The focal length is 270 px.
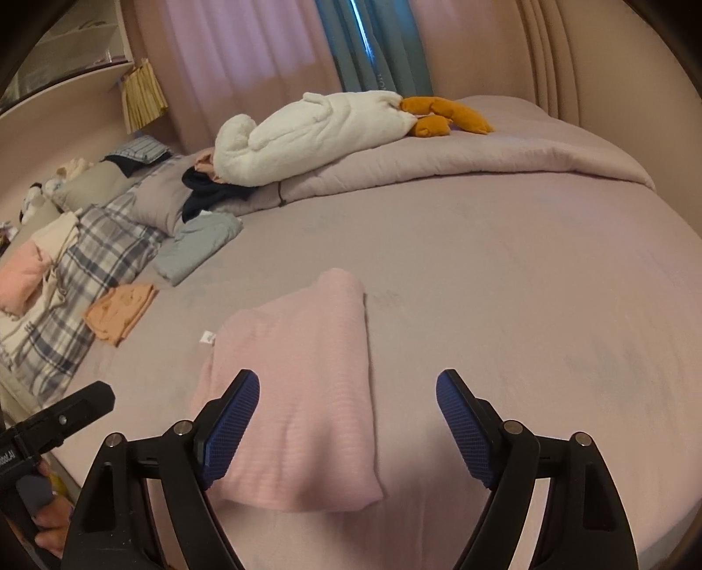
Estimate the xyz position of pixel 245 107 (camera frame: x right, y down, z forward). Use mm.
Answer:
(-567, -1052, 1108)

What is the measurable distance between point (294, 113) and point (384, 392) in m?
0.64

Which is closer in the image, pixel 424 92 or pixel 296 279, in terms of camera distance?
pixel 296 279

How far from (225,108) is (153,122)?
0.50 m

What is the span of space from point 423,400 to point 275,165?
0.58 m

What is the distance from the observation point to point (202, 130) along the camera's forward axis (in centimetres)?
117.5

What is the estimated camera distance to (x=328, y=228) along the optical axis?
50.6 cm

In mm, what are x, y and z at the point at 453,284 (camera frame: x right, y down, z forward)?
(128, -21, 320)

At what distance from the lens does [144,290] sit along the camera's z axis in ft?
1.71

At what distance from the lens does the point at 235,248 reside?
1.852 feet

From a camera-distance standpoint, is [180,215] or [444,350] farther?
[180,215]

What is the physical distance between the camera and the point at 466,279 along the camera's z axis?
12.65 inches

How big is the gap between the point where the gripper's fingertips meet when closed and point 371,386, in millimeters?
132

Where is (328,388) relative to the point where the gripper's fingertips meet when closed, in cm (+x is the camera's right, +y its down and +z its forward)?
(-2.0, 3.9, 9.8)

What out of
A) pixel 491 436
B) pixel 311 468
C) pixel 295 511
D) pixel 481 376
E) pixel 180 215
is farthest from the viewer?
pixel 180 215

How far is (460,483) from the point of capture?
0.17 metres

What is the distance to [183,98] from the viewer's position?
1.00 m

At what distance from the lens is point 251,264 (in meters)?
0.49

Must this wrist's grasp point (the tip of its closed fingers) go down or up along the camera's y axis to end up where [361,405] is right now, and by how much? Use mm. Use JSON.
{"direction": "down", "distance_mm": 51}

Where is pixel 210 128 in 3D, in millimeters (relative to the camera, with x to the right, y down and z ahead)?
(-803, -995, 1174)

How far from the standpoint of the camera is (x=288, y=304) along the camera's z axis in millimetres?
324

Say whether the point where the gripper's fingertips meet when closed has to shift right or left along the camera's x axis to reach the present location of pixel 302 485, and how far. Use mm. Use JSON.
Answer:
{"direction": "left", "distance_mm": 37}

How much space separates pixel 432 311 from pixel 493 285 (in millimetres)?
90

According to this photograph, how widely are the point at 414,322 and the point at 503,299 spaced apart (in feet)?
0.37

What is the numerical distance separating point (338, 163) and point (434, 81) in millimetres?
915

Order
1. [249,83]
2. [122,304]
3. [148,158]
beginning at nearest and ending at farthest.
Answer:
[122,304]
[148,158]
[249,83]

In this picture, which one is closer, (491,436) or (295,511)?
(491,436)
